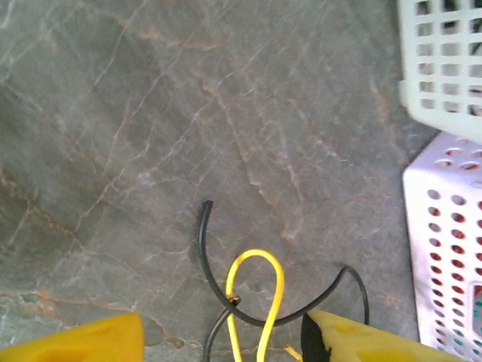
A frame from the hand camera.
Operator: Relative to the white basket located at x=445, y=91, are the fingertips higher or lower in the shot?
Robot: lower
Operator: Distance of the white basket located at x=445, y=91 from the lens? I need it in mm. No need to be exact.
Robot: 180
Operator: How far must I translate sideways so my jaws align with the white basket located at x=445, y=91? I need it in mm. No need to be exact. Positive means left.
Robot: -122
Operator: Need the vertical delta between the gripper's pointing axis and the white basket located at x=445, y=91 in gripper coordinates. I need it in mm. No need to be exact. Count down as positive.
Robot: -49
